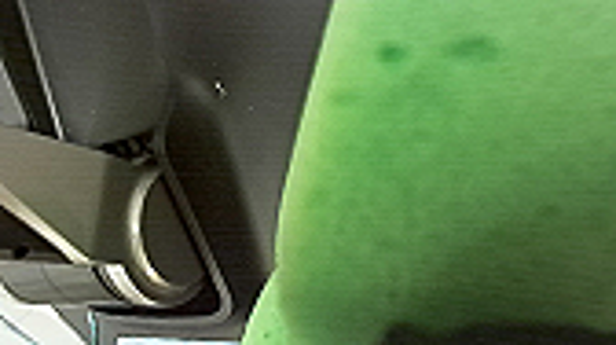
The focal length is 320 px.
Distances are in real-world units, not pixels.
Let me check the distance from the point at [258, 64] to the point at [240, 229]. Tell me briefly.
Estimated: 14.1 centimetres.
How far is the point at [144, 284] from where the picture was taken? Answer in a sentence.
I'd estimate 23.2 centimetres.
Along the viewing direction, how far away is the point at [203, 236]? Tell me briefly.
Roughly 26.7 centimetres.
